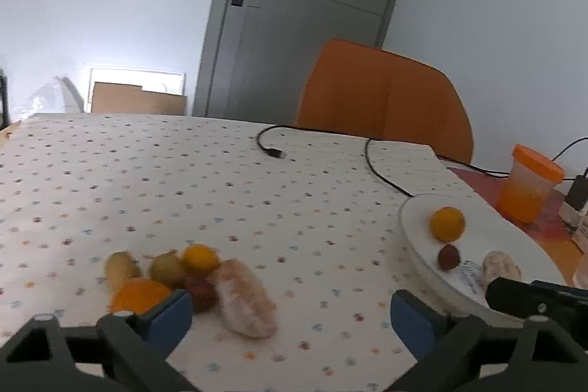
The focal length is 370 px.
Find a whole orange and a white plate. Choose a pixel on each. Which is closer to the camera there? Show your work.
Whole orange: pixel (200, 260), depth ~ 25.1 cm
White plate: pixel (488, 231), depth ~ 39.2 cm
Comparison: 25.1 < 39.2
Closer to the camera: whole orange
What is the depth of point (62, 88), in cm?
124.6
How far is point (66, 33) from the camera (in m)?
1.265
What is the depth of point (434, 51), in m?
1.348
